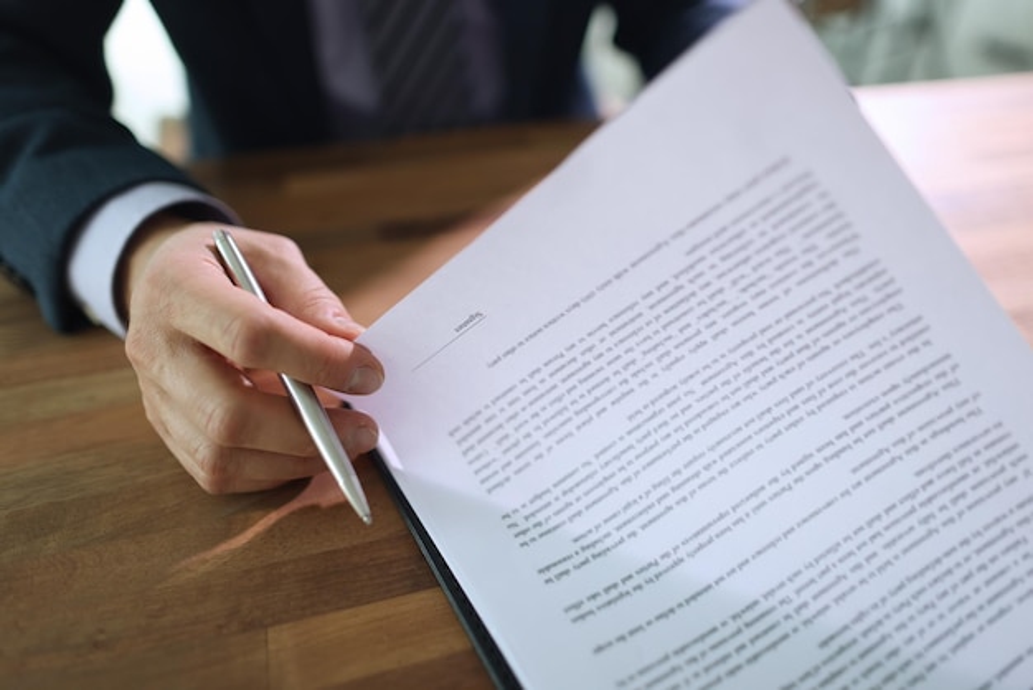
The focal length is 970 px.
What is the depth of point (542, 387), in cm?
38.6
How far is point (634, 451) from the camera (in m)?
0.374
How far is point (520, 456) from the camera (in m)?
0.380
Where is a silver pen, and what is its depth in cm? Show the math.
Location: (302, 392)
Opposite edges: (216, 230), (368, 524)
Apparent size = √((368 − 216)² + (524 − 230)²) = 331 px
Actual size ≈ 13.0 cm
Depth = focal length × actual size ÷ apparent size = 970 × 13.0 ÷ 331 = 38.1 cm
